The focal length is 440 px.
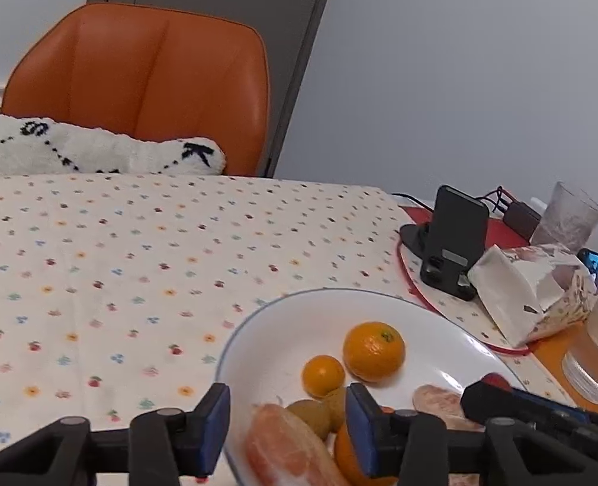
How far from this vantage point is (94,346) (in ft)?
0.781

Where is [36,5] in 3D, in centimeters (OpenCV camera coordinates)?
(-88.3, -84.3, 115.4)

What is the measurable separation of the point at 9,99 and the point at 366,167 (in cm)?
106.3

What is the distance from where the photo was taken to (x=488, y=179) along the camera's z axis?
99.3 cm

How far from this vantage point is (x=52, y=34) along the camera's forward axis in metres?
0.628

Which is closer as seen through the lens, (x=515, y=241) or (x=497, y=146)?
(x=515, y=241)

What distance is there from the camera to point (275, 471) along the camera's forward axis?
170 mm

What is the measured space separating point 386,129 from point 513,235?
2.479 ft

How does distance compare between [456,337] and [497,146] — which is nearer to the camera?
[456,337]

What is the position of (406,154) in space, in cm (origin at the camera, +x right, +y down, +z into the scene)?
(31.2, -26.1, 124.4)

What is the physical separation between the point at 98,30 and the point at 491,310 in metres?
0.742

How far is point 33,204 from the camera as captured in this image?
344mm

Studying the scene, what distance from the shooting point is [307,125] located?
1716mm

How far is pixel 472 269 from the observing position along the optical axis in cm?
40.6

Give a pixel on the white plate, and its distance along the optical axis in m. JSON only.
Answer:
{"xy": [419, 317], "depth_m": 0.295}

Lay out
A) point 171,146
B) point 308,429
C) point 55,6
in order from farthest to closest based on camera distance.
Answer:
point 55,6
point 171,146
point 308,429

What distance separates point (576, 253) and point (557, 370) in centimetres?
20.0

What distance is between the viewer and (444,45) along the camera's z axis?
1.094 m
